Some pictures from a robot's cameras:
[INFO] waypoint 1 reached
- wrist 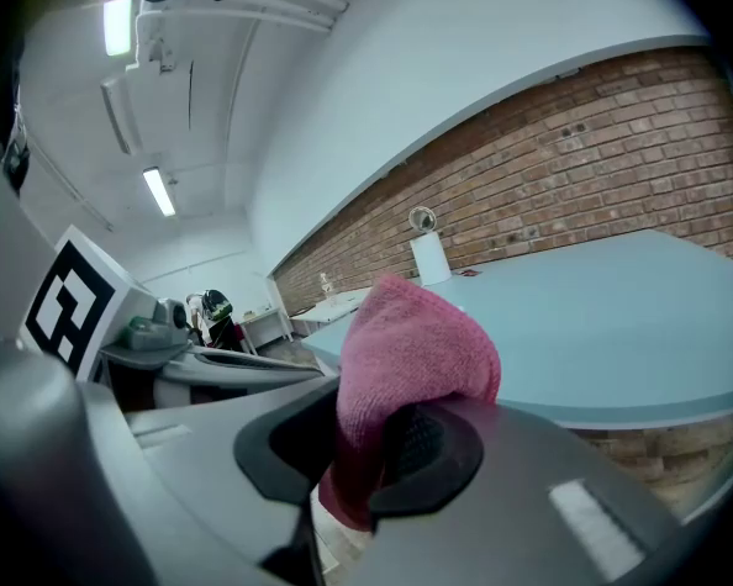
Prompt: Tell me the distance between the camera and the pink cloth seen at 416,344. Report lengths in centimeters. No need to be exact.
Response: 8

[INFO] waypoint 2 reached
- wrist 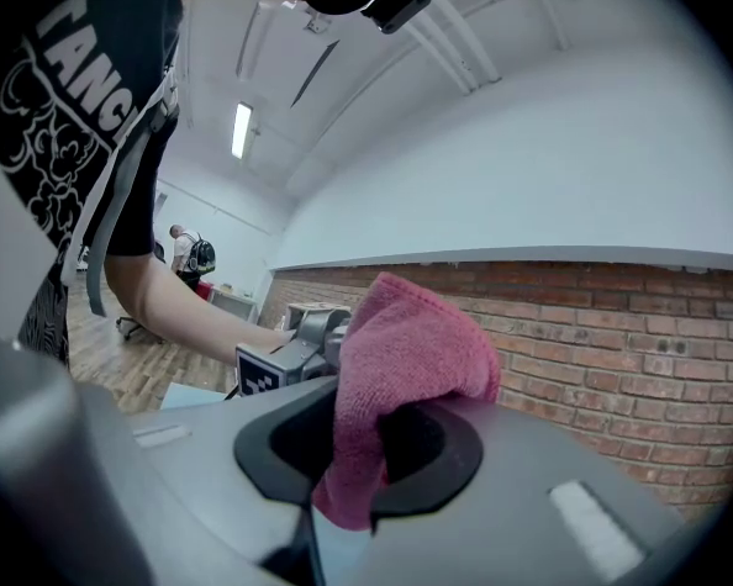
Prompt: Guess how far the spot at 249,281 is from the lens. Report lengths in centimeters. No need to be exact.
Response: 342

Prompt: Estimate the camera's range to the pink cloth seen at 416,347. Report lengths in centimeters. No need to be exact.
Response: 8

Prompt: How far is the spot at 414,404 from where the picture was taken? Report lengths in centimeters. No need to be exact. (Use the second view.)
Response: 7

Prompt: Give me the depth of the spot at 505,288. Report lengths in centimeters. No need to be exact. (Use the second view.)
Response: 58

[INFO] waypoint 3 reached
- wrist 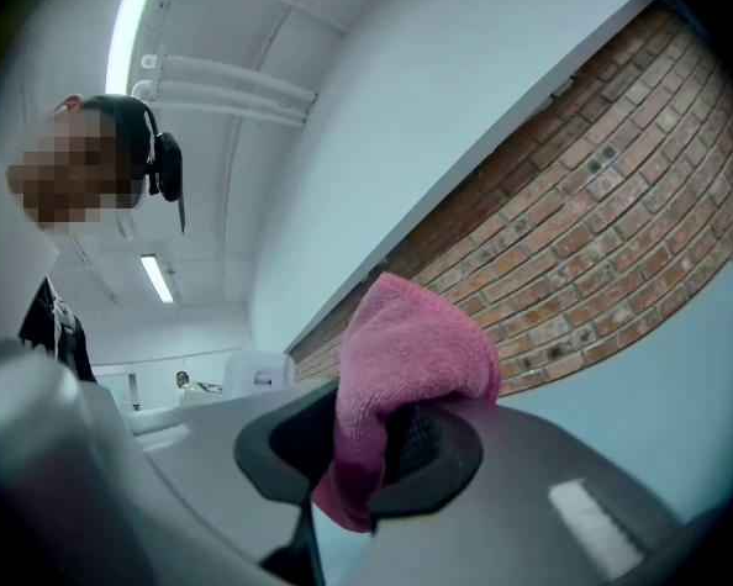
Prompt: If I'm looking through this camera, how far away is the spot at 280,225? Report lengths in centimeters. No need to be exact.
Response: 151

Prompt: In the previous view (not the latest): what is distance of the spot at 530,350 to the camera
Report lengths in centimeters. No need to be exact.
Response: 46

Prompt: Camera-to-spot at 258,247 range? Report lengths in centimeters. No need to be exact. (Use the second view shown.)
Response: 347

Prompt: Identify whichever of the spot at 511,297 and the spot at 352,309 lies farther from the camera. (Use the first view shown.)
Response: spot at 352,309

